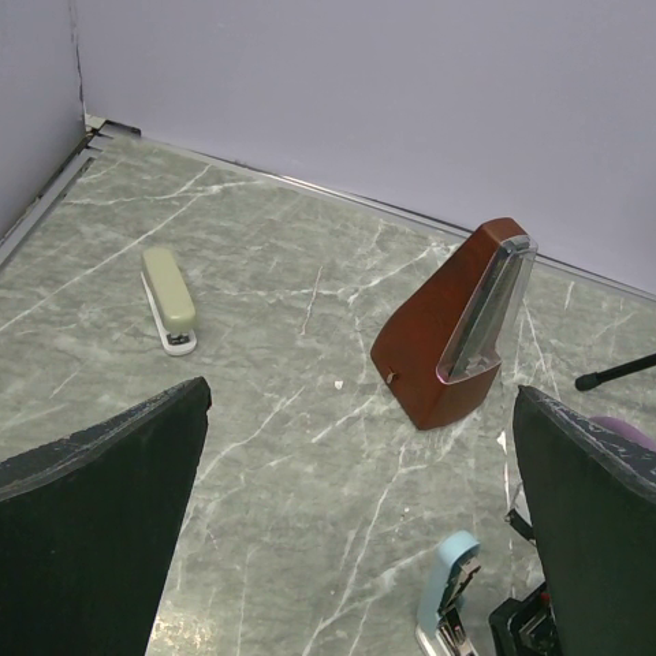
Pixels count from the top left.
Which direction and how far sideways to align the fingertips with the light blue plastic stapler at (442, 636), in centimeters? Right 5.1 centimeters
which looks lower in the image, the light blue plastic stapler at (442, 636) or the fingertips The light blue plastic stapler at (442, 636)
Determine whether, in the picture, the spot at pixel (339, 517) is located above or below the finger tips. Below
